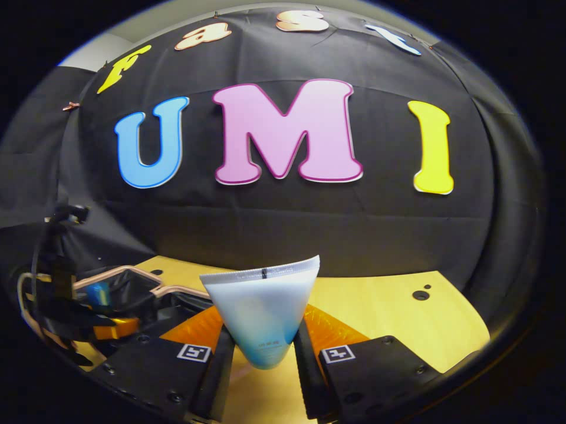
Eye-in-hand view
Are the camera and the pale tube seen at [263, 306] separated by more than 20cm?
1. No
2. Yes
1
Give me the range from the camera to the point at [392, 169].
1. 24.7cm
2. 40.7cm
2
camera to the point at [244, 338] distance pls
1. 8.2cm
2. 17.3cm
1
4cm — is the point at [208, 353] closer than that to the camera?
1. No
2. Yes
1
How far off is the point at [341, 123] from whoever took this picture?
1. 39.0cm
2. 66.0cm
1
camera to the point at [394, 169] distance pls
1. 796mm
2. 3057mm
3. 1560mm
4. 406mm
4
